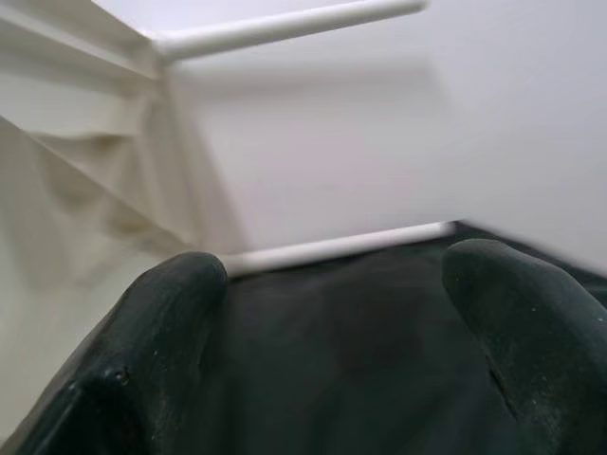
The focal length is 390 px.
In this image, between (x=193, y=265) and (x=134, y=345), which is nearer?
(x=134, y=345)

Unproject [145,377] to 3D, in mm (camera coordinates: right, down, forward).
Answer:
(-25, 25, 60)

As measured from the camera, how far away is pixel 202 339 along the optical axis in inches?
3.27

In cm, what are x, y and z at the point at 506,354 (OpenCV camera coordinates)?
(4.0, 2.7, 7.5)

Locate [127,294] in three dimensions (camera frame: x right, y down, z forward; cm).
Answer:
(-3.2, 1.4, 7.1)

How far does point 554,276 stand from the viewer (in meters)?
0.07

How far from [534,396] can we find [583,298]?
0.064 feet

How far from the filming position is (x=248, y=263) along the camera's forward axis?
644mm

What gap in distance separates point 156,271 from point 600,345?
3.07 inches

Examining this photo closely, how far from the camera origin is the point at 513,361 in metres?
0.07

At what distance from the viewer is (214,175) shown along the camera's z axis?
0.62 m

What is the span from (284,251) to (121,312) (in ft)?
1.93

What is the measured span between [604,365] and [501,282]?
2.4 cm

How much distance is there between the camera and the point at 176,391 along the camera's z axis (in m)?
0.07

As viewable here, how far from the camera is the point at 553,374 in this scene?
0.06 meters

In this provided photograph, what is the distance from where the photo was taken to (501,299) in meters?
0.08

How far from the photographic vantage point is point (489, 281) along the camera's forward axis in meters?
0.08

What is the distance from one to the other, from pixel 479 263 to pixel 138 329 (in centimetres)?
7.1
